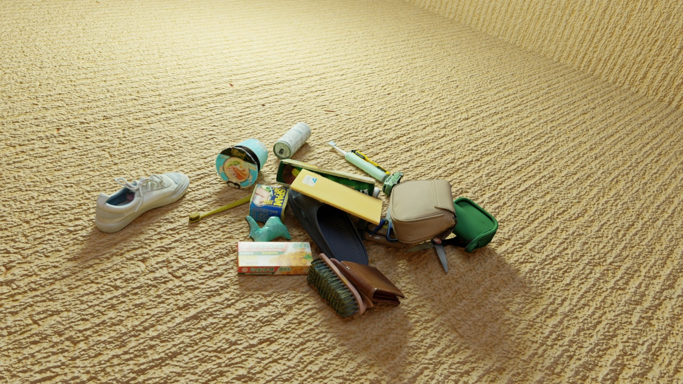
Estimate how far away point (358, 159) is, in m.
1.40
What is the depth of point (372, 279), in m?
0.96
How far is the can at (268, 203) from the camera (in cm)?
115.1
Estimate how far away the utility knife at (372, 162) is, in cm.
142.4
